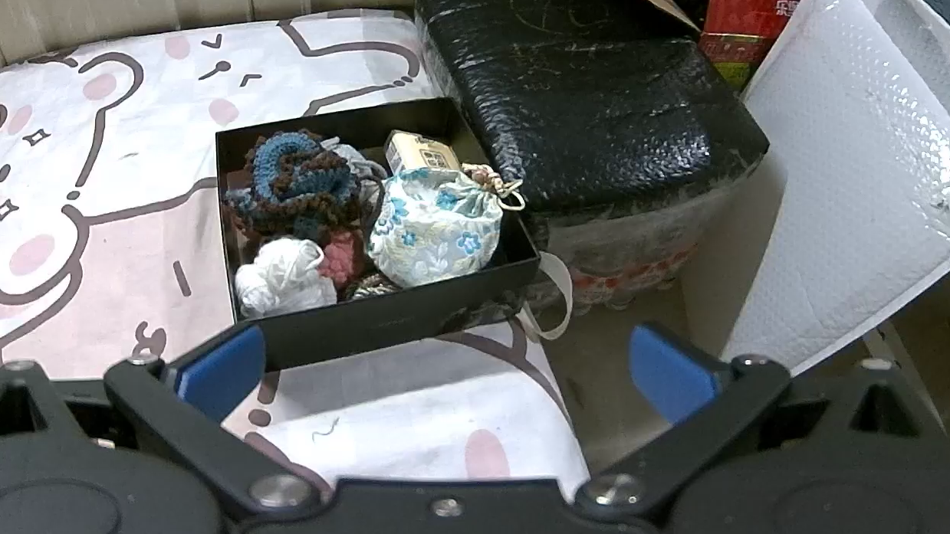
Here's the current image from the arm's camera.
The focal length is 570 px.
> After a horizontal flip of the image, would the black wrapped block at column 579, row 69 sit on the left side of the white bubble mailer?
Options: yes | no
no
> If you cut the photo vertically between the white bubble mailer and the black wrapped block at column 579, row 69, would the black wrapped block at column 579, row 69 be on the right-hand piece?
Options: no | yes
no
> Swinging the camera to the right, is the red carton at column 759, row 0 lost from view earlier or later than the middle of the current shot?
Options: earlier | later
later
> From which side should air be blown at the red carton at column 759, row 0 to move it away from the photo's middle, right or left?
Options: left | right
left
